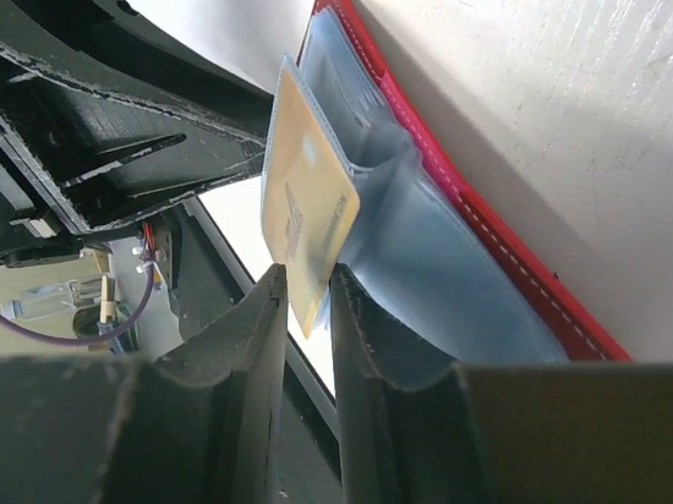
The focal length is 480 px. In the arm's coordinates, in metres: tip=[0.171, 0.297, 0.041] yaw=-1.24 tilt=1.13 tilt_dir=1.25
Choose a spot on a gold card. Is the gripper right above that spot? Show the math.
Gold card: pixel (310, 197)
Going straight down, the gripper lands at: (312, 272)
Error right in the image ≈ 0.001 m
Error up in the image ≈ 0.024 m
Image right, in the arm's axes = (cos(yaw), sin(yaw)) = (cos(-1.24), sin(-1.24)) = (0.325, -0.946)
Image up, in the arm's axes = (-sin(yaw), cos(yaw)) = (0.946, 0.325)
Move = error right * image right + error up * image up = 0.001 * (0.325, -0.946) + 0.024 * (0.946, 0.325) = (0.023, 0.007) m
Goal = tip + move = (0.171, 0.297) + (0.023, 0.007) = (0.194, 0.304) m
Length of the move = sqrt(0.023^2 + 0.007^2) = 0.024 m
Lined up (within 0.02 m)? 0.024 >= 0.02, so no
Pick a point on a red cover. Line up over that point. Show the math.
Red cover: pixel (585, 339)
Going straight down, the gripper lands at: (312, 272)
Error right in the image ≈ 0.073 m
Error up in the image ≈ 0.006 m, ignoring height (the point only appears below the landing spot because of the viewpoint)
Image right, in the arm's axes = (cos(yaw), sin(yaw)) = (cos(-1.24), sin(-1.24)) = (0.325, -0.946)
Image up, in the arm's axes = (-sin(yaw), cos(yaw)) = (0.946, 0.325)
Move = error right * image right + error up * image up = 0.073 * (0.325, -0.946) + 0.006 * (0.946, 0.325) = (0.029, -0.067) m
Goal = tip + move = (0.171, 0.297) + (0.029, -0.067) = (0.200, 0.230) m
Length of the move = sqrt(0.029^2 + (-0.067)^2) = 0.073 m
Lined up to begin with (within 0.02 m)? 0.073 >= 0.02, so no
